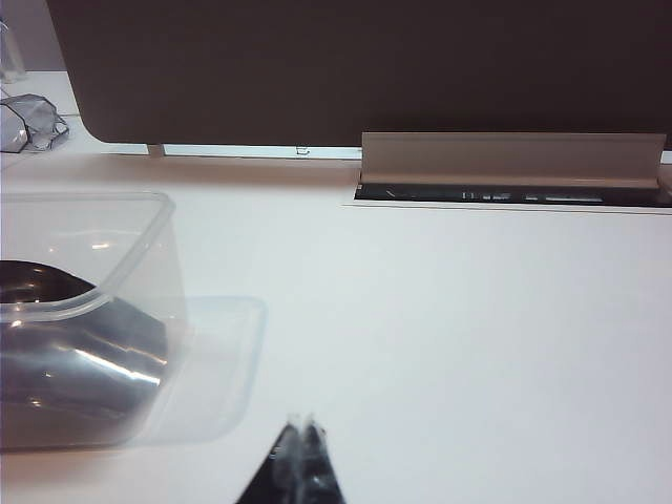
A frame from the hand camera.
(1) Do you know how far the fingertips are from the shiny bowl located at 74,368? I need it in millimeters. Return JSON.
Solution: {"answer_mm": 214}
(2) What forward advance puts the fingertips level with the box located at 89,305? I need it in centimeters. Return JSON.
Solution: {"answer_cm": 11.4}
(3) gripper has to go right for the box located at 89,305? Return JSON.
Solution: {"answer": false}
